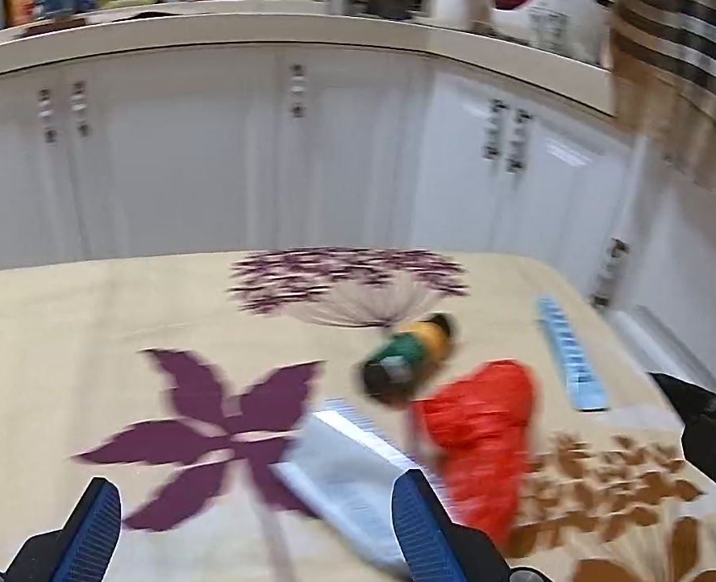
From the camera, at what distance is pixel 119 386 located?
0.761 feet

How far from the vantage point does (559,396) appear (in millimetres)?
270

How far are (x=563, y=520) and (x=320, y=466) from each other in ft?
0.386

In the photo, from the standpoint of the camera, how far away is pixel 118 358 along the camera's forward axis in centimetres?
25.0

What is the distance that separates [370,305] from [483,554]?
241 millimetres

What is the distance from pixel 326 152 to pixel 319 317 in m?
0.855

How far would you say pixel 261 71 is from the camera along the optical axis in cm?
93.7

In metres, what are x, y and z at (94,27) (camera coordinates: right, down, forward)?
(-0.454, -0.518, 0.739)

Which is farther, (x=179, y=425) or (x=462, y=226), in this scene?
(x=462, y=226)

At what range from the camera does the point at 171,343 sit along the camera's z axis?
0.267 metres

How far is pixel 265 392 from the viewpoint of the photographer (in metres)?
0.244

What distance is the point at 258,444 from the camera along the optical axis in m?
0.215

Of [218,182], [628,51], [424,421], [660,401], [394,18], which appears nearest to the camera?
[424,421]

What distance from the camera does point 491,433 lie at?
7.29 inches

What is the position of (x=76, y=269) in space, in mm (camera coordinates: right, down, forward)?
(-205, -21, 323)

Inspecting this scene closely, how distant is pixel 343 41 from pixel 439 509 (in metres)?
1.023

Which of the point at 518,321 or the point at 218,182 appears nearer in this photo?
the point at 518,321

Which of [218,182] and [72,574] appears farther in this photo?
[218,182]

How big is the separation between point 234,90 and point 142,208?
32.3cm

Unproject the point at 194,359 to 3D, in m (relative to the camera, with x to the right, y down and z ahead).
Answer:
(-0.089, 0.037, 0.258)

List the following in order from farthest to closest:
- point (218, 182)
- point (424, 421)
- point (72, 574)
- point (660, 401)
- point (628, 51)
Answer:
point (218, 182) → point (628, 51) → point (660, 401) → point (424, 421) → point (72, 574)

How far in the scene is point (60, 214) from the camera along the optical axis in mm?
917

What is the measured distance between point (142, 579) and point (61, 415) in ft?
0.338
